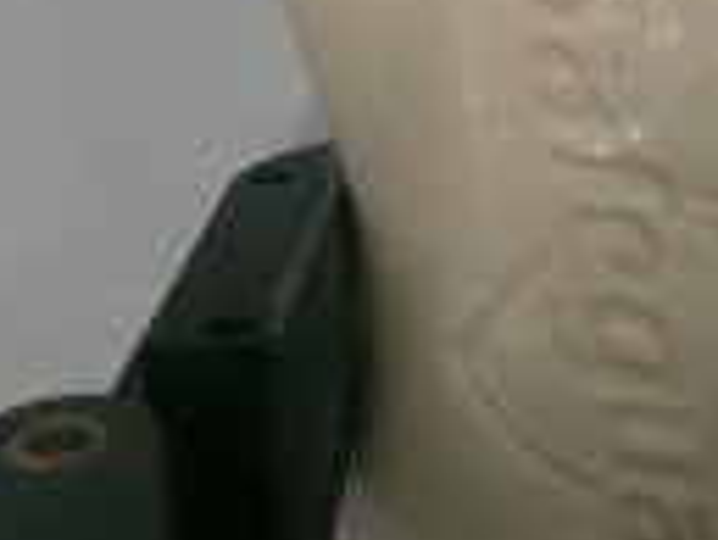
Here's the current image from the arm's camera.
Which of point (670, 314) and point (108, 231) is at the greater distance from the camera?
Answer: Point (108, 231).
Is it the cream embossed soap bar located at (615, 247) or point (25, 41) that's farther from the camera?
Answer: Point (25, 41).
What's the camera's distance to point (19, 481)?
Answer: 2.8 in.
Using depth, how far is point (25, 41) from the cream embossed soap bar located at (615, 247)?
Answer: 2.8 in.
